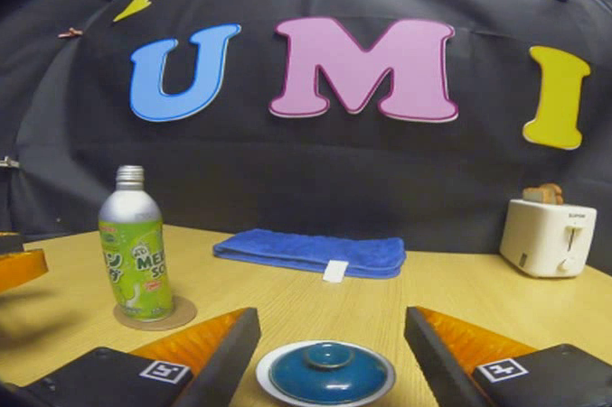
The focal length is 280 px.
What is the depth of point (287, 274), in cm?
41.1
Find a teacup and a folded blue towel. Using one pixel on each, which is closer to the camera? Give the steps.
Teacup: at (325, 374), depth ≈ 12.5 cm
Folded blue towel: at (311, 249), depth ≈ 50.5 cm
Depths: 12.5 < 50.5
Closer: teacup
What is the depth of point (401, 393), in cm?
15.6
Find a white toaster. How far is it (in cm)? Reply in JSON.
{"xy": [547, 236], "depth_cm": 35.1}
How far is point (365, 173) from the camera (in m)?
0.522
